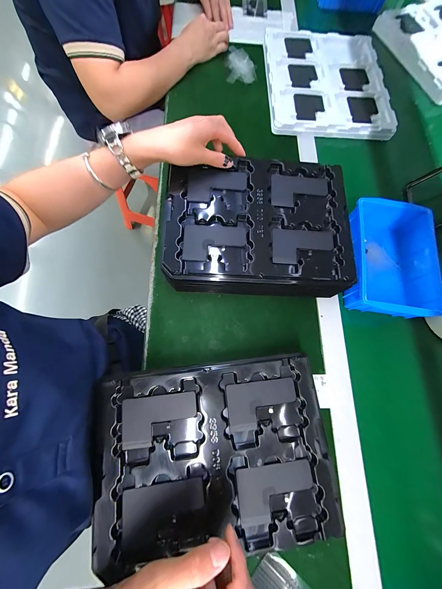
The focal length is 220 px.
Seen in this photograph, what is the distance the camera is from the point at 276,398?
1.015 feet

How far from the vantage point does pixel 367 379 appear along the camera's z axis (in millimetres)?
510

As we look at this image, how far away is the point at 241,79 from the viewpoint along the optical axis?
1.819 feet

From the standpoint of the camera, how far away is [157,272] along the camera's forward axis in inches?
15.70

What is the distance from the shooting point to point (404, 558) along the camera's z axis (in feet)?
1.165

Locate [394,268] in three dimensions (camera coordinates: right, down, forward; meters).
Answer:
(0.332, -0.049, 0.429)

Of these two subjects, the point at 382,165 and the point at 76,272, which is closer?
the point at 382,165

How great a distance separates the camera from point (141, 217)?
1.116 metres

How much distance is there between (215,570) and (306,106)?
2.621 feet

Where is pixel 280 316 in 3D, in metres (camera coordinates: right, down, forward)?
(0.104, 0.038, 0.390)

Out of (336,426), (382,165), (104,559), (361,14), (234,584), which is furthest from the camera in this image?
(361,14)

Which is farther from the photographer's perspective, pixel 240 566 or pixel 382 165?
pixel 382 165

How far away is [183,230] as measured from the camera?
349 mm

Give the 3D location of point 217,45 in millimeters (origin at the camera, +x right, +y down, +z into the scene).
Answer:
(-7, -603, 545)

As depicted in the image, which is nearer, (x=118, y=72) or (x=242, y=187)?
(x=242, y=187)

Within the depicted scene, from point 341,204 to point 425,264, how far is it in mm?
188

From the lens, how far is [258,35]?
608 mm

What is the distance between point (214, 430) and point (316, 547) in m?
0.222

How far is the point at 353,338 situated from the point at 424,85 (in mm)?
659

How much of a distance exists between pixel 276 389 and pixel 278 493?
0.119 m

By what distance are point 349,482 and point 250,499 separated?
164 millimetres

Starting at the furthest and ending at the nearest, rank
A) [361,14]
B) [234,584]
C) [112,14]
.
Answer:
[361,14] → [112,14] → [234,584]

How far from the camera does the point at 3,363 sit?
7.22 inches
